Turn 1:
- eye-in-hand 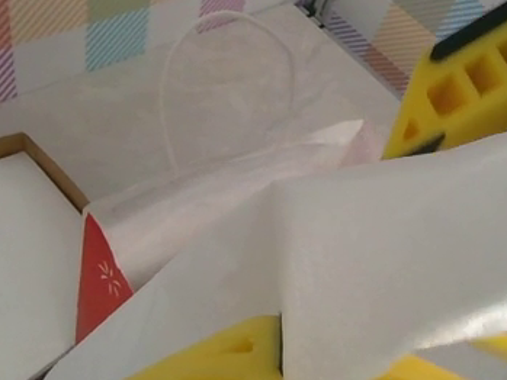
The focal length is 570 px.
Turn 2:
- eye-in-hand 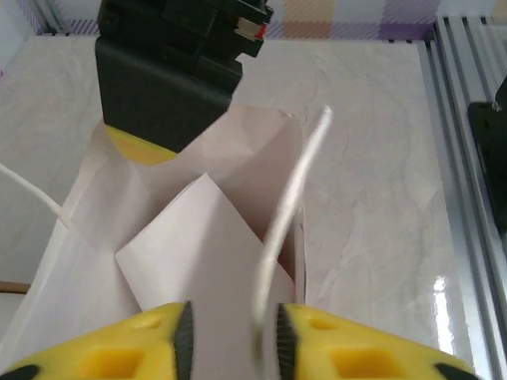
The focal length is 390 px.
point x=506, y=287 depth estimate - 42.2 centimeters
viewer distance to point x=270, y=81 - 61.5 centimeters
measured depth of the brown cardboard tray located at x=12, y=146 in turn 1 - 57.9 centimeters
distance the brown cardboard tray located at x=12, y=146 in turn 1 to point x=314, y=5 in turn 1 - 56.8 centimeters
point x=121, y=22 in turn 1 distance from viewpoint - 69.6 centimeters
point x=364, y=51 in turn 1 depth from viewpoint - 94.2 centimeters
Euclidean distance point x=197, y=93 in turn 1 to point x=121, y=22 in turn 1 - 13.0 centimeters
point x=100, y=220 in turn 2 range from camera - 22.9 centimeters
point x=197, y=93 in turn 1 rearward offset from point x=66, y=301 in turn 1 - 26.5 centimeters
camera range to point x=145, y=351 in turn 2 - 6.9 centimeters
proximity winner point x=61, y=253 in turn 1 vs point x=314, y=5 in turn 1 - Point x=61, y=253 in turn 1
